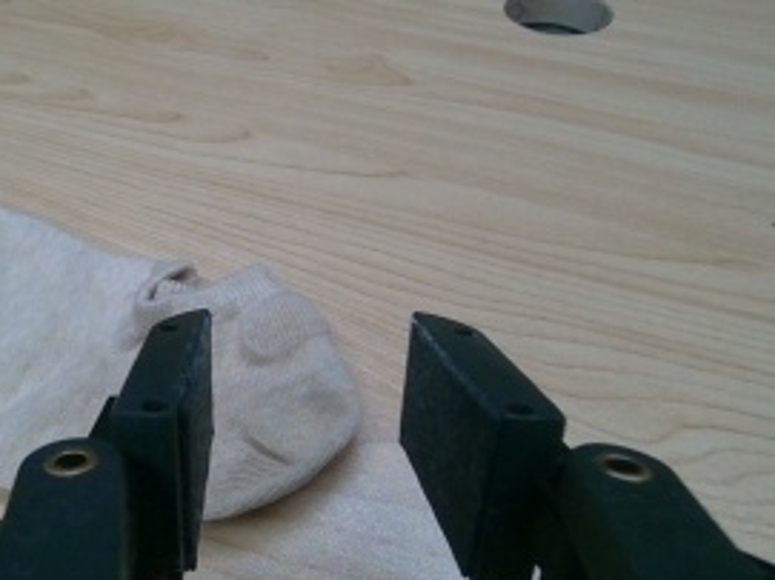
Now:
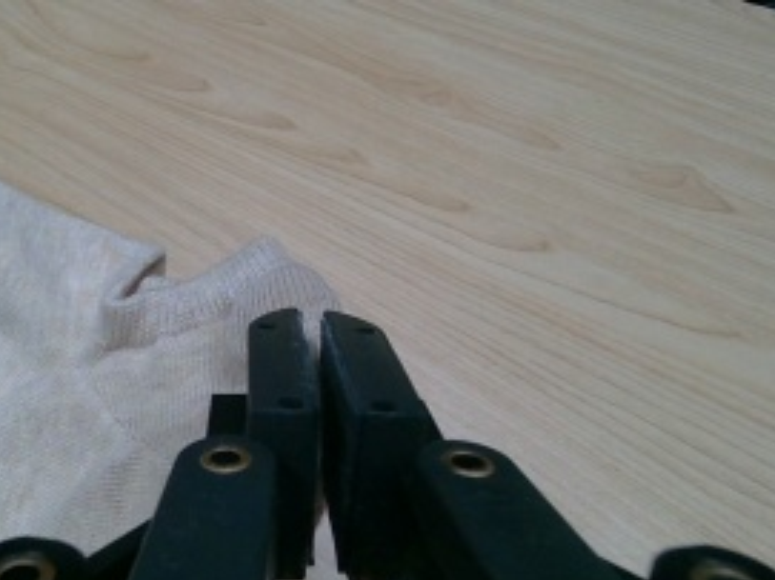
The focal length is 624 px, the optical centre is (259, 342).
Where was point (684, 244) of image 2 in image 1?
[367, 113]
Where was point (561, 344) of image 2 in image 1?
[253, 206]
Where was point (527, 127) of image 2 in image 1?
[241, 46]
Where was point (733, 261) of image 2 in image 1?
[406, 119]
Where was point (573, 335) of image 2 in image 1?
[263, 198]
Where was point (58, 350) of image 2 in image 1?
moved
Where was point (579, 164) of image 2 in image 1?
[283, 68]
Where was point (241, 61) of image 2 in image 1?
out of view
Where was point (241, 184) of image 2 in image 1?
out of view
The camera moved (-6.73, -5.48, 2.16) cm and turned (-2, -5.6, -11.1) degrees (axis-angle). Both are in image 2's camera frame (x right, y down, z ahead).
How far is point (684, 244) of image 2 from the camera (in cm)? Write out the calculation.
Match in image 1: (367, 113)
Lens distortion: small
Without the rotation = (367, 113) rotated by (2, 5.6, 11.1) degrees = (479, 114)
Parallax in x = 479 - 684 = -205 px
Pixels from centre = 479 - 259 = 220 px
Depth = (focal length * move right - pixels from centre * move ahead) / parallax = (624 * (-6.73) - 220 * 2.16) / (-205) = (-4199.52 - 475.2) / (-205) = -4674.72 / (-205) = 22.8 cm
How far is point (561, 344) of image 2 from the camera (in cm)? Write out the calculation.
Match in image 1: (253, 206)
Lens distortion: small
Without the rotation = (253, 206) rotated by (2, 5.6, 11.1) degrees = (343, 190)
Parallax in x = 343 - 561 = -218 px
Pixels from centre = 343 - 259 = 84 px
Depth = (focal length * move right - pixels from centre * move ahead) / parallax = (624 * (-6.73) - 84 * 2.16) / (-218) = (-4199.52 - 181.44) / (-218) = -4380.96 / (-218) = 20.1 cm
